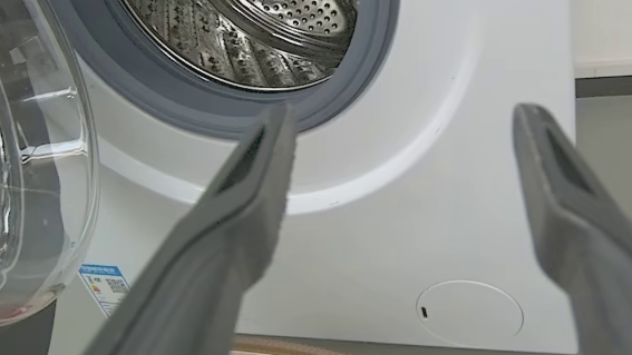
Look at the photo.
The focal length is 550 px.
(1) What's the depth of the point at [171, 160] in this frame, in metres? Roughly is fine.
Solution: Estimated at 0.61 m.
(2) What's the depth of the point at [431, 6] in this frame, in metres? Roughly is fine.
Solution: Estimated at 0.42 m.
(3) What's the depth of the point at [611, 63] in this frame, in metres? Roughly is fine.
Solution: Estimated at 0.95 m.
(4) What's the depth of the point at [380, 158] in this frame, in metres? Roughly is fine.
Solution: Estimated at 0.52 m.
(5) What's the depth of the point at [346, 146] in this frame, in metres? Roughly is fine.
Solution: Estimated at 0.53 m.
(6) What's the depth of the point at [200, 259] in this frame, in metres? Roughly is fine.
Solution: Estimated at 0.08 m.
